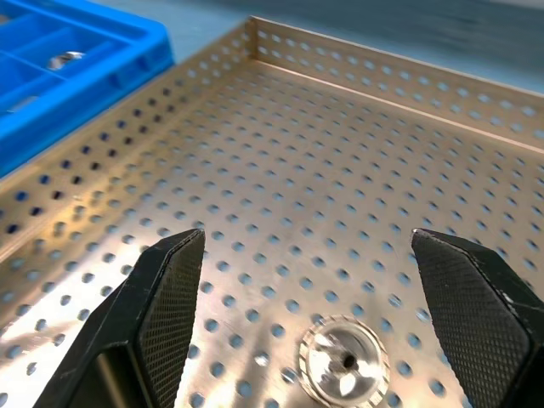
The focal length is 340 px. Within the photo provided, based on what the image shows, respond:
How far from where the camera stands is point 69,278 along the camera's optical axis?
0.650 ft

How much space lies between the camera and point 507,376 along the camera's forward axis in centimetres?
6.1

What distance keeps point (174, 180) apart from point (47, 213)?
0.085 meters

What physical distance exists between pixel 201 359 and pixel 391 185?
17.2 cm

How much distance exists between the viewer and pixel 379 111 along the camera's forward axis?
0.291m

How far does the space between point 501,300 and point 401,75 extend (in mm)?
269

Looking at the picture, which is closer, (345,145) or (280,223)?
(280,223)

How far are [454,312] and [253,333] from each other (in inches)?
4.75

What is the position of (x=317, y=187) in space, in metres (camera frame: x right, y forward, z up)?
(0.038, 0.245, 0.011)

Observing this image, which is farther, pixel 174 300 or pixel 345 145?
pixel 345 145

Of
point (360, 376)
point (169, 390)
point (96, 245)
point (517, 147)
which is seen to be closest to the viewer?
point (169, 390)

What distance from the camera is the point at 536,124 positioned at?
258mm

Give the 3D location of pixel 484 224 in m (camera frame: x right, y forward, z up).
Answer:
(0.147, 0.223, -0.015)

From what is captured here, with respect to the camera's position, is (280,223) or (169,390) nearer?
(169,390)

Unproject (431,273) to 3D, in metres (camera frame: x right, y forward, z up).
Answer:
(0.046, 0.091, -0.019)

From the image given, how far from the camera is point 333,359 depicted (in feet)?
0.559

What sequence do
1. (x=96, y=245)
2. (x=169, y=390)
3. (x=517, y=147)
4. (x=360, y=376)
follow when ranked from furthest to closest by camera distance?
1. (x=517, y=147)
2. (x=96, y=245)
3. (x=360, y=376)
4. (x=169, y=390)

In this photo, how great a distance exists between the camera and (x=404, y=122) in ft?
0.927

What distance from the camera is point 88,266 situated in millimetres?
203

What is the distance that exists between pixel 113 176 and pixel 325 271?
166 millimetres

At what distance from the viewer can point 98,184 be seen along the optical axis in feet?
0.791

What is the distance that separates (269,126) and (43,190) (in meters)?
0.173

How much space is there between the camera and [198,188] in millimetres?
245
